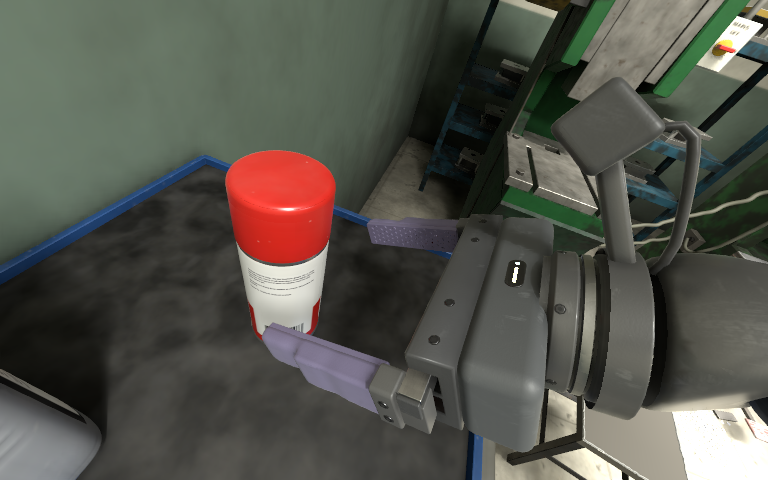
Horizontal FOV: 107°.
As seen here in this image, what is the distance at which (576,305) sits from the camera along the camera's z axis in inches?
4.22

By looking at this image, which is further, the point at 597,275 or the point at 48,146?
the point at 48,146

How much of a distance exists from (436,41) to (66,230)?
2.753 meters

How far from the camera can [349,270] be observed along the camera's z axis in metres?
0.356

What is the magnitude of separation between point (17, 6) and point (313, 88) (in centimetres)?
52.3

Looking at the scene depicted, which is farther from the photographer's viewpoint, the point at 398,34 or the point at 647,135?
the point at 398,34

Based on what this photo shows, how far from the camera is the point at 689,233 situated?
5.036ft

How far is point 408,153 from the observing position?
2.684 m

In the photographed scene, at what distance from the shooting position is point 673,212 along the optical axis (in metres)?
1.831

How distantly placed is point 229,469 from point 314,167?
225mm

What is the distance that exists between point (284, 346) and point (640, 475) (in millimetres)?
1148

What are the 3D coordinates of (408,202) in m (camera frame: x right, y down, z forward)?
(0.184, -0.282, 2.138)

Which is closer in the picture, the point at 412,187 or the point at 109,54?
the point at 109,54

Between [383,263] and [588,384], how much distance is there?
0.280 metres

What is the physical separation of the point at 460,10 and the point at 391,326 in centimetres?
272.0

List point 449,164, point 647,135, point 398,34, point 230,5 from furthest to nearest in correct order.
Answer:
point 449,164
point 398,34
point 230,5
point 647,135

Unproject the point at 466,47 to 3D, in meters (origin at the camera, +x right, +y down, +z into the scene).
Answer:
(0.678, -1.582, 2.336)

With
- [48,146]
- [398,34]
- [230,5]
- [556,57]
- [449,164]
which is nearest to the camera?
[48,146]

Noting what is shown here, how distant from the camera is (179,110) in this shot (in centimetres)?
37.3

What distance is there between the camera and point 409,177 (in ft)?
7.839

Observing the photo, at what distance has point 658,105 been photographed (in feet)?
7.260

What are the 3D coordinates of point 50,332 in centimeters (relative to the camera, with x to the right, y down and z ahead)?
(-28.0, 7.8, 23.9)

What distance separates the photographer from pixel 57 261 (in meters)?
0.281
